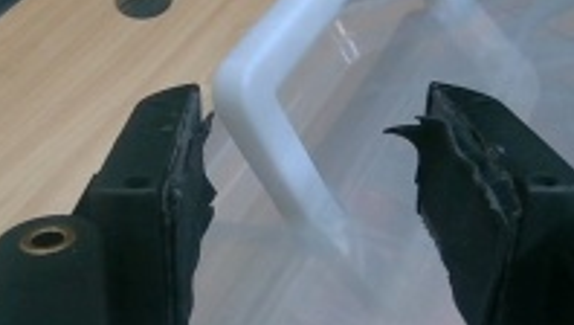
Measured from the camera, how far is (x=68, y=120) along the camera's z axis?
0.462m

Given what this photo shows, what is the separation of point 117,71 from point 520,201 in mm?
449

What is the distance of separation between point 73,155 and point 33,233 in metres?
0.393

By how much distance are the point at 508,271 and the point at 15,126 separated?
441mm

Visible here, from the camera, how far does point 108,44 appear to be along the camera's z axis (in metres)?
0.505

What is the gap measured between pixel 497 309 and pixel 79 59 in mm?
465

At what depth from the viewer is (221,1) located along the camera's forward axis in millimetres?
543

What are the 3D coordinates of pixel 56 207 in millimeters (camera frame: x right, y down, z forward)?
(-157, 30, 424)

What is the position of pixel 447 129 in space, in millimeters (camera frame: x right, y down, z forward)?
(26, -5, 101)

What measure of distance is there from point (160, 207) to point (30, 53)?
0.465 meters

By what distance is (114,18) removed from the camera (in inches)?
20.53

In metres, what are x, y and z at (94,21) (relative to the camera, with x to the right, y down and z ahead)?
(-0.162, -0.118, 0.518)

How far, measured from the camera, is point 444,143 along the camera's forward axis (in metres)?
0.101

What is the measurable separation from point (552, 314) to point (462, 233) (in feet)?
0.055

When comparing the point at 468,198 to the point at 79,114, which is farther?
the point at 79,114

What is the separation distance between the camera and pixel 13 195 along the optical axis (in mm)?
425

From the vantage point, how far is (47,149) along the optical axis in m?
0.447

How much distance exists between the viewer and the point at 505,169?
0.084 meters

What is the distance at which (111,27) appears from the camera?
0.515 metres

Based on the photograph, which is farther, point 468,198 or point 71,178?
point 71,178
